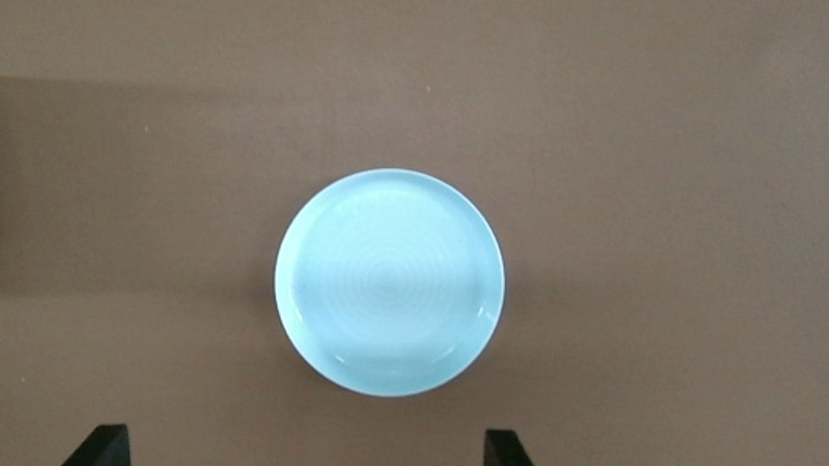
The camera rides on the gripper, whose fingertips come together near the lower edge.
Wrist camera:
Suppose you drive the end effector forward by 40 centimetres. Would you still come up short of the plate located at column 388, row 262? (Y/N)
N
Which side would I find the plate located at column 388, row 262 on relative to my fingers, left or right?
right
